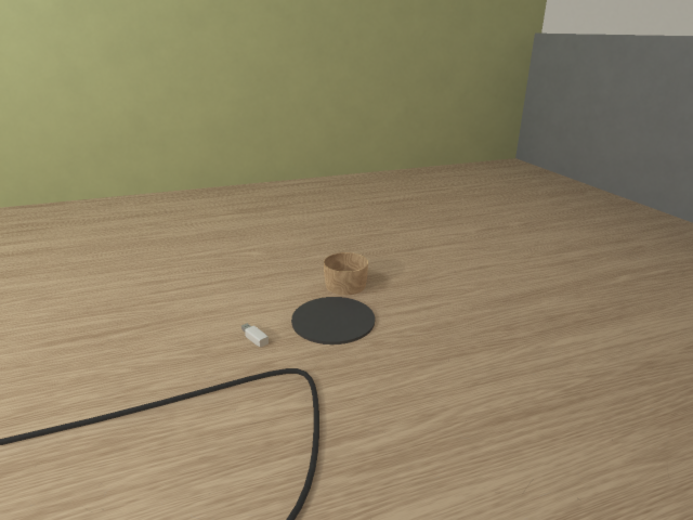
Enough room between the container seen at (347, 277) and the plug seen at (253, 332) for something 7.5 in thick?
no
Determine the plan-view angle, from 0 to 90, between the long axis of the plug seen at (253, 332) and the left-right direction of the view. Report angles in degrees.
47 deg
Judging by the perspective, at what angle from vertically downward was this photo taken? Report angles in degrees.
64 deg
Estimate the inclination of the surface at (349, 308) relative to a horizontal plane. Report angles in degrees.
0 deg
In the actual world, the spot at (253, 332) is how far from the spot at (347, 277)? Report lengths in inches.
5.7 in
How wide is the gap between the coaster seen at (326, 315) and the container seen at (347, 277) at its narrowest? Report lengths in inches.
0.4 in
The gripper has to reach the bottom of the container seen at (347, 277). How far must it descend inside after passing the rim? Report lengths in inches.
1.3 in
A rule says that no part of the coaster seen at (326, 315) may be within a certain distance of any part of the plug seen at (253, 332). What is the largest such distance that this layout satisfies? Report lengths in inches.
1.4 in
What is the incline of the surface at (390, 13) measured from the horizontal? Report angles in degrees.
90 deg
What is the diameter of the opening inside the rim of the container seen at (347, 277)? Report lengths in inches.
2.3 in
